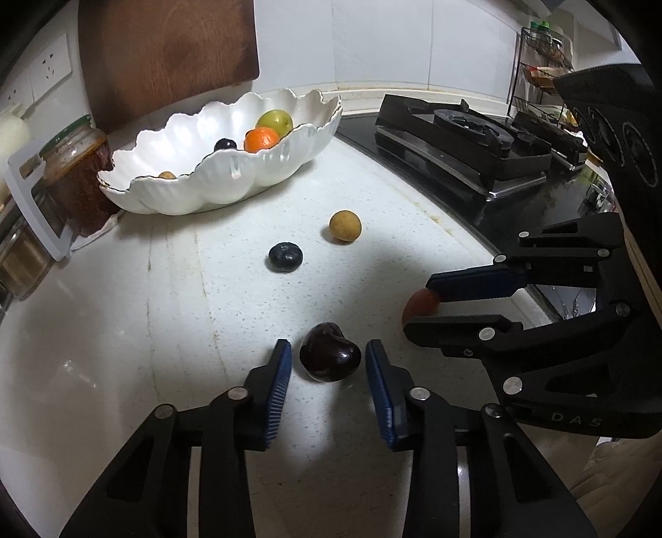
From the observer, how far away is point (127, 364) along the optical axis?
0.412ft

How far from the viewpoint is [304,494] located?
8.8cm

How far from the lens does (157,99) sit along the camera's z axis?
0.772 feet

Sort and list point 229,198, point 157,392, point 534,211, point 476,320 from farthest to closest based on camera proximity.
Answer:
point 534,211 → point 229,198 → point 157,392 → point 476,320

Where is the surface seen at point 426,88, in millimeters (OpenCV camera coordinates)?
(238, -462, 450)

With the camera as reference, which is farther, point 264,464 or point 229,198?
point 229,198

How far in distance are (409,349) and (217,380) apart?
0.108 m

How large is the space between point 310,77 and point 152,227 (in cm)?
37.0

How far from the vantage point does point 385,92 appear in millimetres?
412

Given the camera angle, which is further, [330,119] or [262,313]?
[330,119]

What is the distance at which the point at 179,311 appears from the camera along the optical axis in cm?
15.2

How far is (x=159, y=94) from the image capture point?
0.757 feet

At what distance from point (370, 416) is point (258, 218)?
17.3 centimetres

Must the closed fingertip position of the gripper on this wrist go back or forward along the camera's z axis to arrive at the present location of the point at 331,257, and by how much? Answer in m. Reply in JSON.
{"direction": "forward", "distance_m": 0.046}

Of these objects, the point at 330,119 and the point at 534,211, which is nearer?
the point at 330,119

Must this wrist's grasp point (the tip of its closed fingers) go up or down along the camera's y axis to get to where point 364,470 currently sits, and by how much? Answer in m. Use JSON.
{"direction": "down", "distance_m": 0.055}

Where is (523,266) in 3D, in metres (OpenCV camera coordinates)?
(0.102, -0.007, 0.105)

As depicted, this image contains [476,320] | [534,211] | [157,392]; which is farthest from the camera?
[534,211]

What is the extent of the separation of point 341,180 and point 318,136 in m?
0.057

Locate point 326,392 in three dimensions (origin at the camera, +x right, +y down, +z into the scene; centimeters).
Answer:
(-0.1, 5.7, 12.0)

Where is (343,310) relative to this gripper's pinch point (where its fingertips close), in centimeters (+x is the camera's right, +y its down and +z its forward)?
(1.0, -1.7, 2.0)

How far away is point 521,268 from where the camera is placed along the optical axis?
4.07 inches

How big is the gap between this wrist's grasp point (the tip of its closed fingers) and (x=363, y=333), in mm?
23

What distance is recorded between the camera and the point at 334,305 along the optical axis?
0.501 feet

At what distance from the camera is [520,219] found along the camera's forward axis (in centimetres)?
20.0

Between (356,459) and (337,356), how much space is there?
0.173 feet

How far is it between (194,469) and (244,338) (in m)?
0.083
